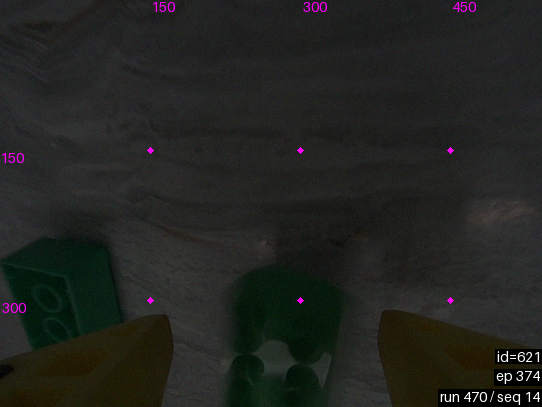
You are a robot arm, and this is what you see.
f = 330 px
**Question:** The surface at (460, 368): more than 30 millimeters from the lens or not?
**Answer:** Yes

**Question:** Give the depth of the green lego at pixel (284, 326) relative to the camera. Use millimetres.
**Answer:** ~91 millimeters

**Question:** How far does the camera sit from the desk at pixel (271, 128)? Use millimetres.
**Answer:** ~98 millimeters

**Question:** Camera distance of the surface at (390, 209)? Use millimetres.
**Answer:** ~98 millimeters

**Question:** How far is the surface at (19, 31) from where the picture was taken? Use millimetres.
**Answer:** ~109 millimeters

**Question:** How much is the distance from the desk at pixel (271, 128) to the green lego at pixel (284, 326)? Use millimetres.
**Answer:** ~57 millimeters

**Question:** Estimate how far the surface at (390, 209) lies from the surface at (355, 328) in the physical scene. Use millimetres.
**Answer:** ~48 millimeters

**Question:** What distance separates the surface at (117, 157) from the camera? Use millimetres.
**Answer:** ~118 millimeters

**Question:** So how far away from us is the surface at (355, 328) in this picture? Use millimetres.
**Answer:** ~118 millimeters

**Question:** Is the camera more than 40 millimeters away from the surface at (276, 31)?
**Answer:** Yes

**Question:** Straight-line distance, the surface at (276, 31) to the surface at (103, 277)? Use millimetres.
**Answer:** ~112 millimeters

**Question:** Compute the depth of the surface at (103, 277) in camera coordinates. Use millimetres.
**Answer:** ~132 millimeters

